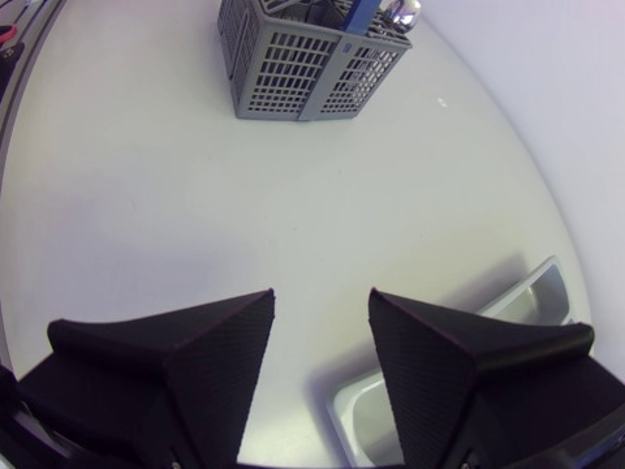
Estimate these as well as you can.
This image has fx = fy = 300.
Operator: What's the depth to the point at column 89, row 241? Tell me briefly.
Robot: Around 18 centimetres.
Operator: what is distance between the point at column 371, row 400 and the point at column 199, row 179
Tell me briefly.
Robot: They're about 23 centimetres apart.
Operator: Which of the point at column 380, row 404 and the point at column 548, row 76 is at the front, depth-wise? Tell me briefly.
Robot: The point at column 380, row 404 is closer.
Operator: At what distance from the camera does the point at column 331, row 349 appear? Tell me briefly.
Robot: Depth: 22 centimetres.
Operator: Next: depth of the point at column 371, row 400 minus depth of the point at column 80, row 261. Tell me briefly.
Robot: Something like 4 centimetres.
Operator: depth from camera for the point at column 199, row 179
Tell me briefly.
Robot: It's 23 centimetres away.
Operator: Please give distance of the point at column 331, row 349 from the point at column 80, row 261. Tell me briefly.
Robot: My estimate is 21 centimetres.
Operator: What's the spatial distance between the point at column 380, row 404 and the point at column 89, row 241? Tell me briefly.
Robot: About 27 centimetres, straight-line.
